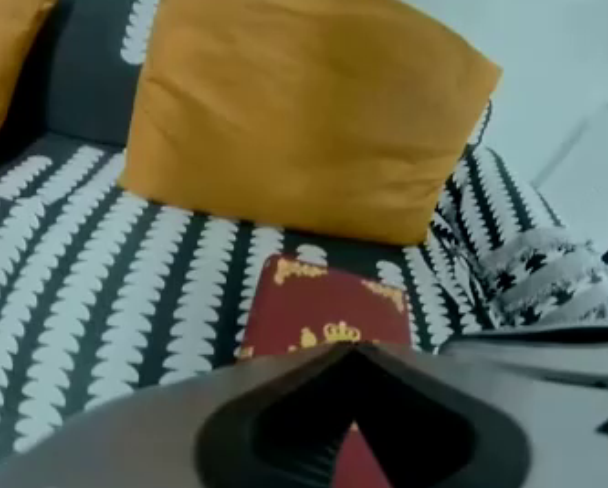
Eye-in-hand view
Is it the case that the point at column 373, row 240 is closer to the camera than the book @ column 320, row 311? no
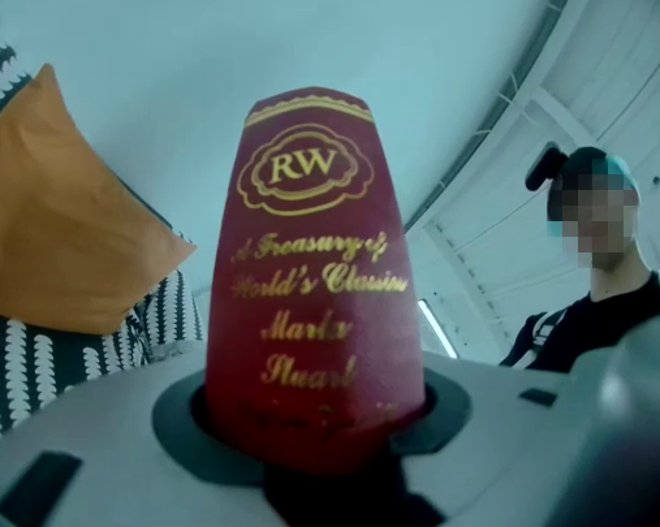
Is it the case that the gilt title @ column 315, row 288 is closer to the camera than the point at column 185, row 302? yes
